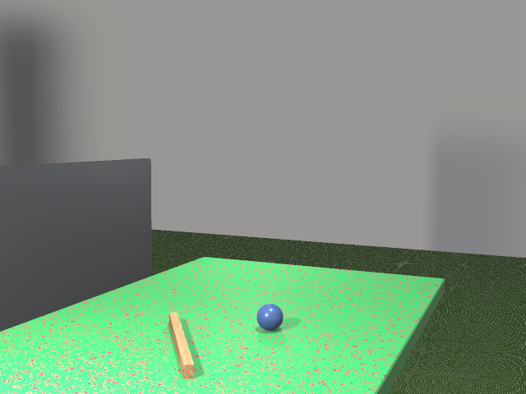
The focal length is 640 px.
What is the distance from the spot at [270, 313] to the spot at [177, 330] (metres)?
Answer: 0.138
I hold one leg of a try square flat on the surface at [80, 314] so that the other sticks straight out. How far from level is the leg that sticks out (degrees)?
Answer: 90
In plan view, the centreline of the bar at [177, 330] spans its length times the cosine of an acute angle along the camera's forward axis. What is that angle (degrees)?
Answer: 12
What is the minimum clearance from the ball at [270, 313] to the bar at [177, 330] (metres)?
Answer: 0.112
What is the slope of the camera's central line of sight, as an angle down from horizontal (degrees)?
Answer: 6
